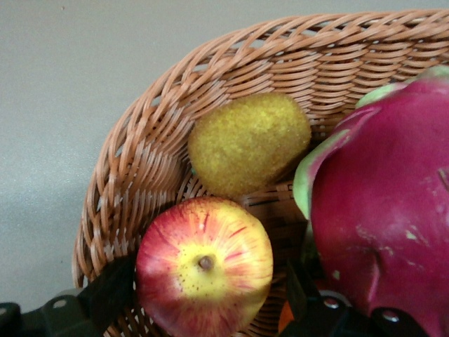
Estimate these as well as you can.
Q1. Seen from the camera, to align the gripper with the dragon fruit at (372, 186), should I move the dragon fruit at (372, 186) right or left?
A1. Left

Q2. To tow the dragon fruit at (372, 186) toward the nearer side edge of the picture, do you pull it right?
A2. Yes

